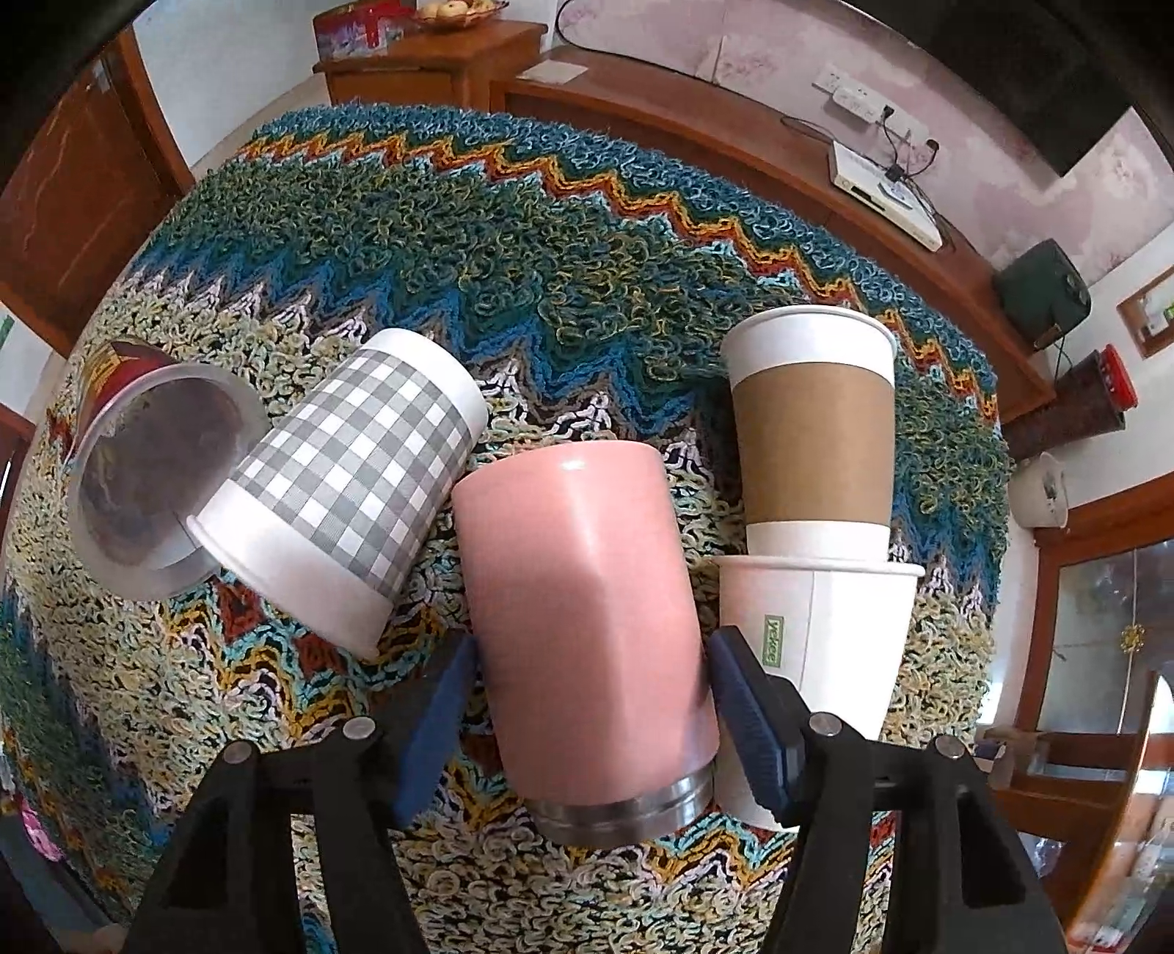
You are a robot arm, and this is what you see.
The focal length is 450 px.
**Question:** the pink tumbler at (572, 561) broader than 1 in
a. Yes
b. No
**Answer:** a. Yes

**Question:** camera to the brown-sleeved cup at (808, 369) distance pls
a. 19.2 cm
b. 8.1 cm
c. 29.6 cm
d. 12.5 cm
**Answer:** d. 12.5 cm

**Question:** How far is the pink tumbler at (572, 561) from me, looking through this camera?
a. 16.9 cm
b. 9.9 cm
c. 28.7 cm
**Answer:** b. 9.9 cm

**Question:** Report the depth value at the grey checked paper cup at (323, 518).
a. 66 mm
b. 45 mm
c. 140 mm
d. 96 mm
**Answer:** d. 96 mm

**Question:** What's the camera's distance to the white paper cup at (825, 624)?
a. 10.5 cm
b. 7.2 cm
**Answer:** a. 10.5 cm

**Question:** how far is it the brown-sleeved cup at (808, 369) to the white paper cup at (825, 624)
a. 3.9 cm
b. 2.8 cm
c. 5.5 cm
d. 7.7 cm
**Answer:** d. 7.7 cm

